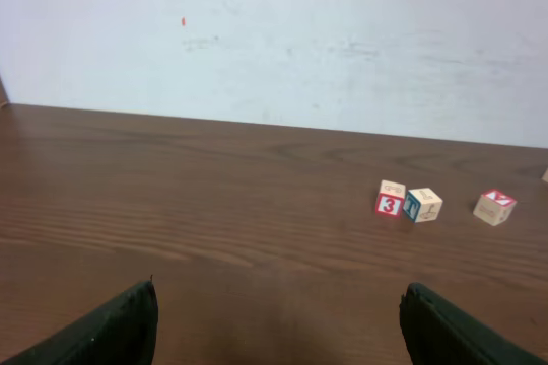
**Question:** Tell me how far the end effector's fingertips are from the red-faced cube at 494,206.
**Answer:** It's 15.3 inches.

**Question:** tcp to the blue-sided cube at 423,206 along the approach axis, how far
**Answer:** I'd say 10.1 inches.

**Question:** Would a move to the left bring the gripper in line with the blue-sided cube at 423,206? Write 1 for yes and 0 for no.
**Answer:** 0

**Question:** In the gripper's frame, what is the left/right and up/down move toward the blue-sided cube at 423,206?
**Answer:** The gripper should go 6.5 inches to the right and 4.6 inches down.

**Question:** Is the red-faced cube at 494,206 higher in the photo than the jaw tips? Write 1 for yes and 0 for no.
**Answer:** 1.

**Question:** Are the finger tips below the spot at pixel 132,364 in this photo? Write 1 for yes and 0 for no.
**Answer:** 0.

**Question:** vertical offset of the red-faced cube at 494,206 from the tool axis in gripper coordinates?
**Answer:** In gripper coordinates, the vertical correction needed to align with the red-faced cube at 494,206 is 4.9 inches down.

